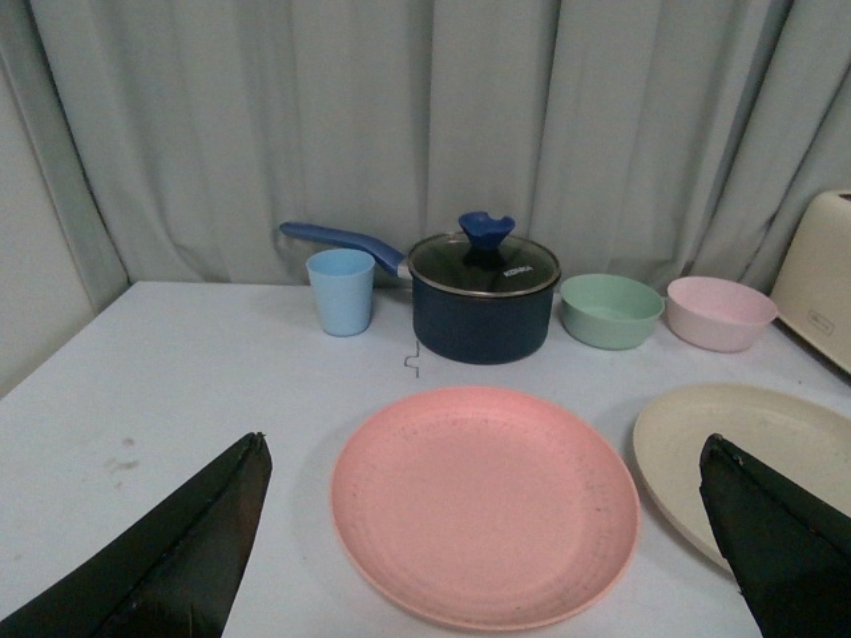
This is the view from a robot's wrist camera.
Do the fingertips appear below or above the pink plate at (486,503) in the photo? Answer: above
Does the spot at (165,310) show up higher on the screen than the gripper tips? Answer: yes
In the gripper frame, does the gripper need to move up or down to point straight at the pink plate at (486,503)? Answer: down
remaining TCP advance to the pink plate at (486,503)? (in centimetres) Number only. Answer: 21.5
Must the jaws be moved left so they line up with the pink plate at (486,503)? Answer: no
